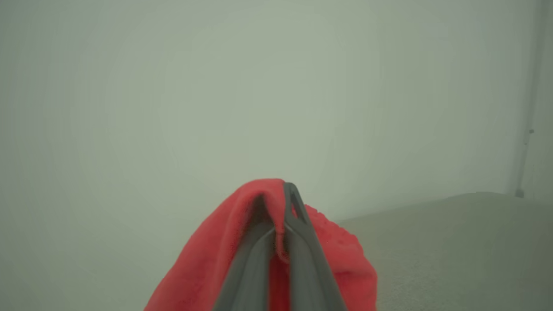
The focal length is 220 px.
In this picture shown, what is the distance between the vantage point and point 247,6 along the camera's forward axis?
63.0 centimetres

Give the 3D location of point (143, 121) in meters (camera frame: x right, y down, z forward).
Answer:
(-0.365, -0.092, 0.605)

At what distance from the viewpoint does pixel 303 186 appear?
76.4 centimetres

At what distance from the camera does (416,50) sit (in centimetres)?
77.0

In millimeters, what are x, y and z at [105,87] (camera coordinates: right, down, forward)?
(-443, -176, 570)

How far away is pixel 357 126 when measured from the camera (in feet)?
2.560

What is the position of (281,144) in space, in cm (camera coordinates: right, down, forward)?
(1.6, -3.5, 72.5)

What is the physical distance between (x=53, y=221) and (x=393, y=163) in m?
1.117

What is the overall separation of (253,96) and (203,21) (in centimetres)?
23.1

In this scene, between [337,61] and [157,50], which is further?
[337,61]

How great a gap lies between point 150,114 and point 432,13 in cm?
96.1

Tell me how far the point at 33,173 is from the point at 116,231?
0.253 m

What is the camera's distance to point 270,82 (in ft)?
2.233

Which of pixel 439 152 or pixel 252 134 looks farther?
pixel 439 152

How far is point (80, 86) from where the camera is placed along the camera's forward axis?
554 millimetres

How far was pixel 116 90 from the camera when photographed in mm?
578

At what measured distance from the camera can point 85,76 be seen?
554 millimetres

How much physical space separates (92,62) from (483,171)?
1292 millimetres

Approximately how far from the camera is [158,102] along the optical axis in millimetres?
609

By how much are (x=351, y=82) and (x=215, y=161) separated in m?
0.515

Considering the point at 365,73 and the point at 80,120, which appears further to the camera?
the point at 365,73
